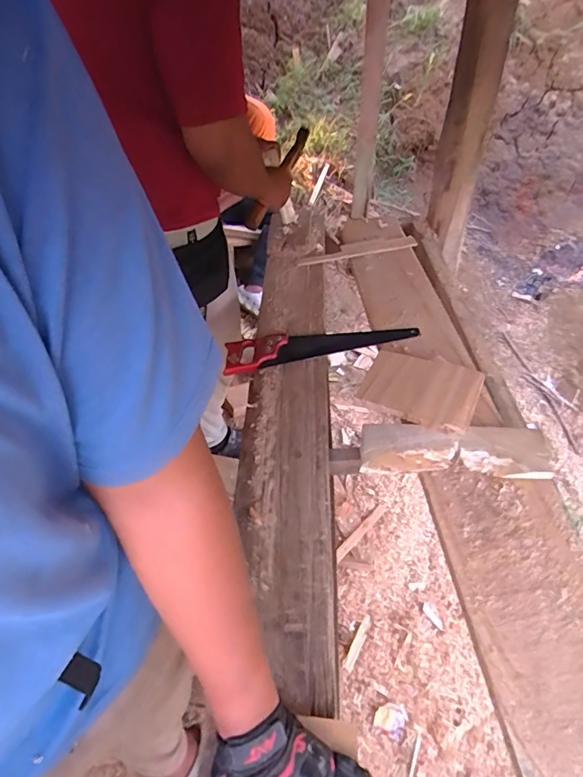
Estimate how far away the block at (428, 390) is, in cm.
84.4
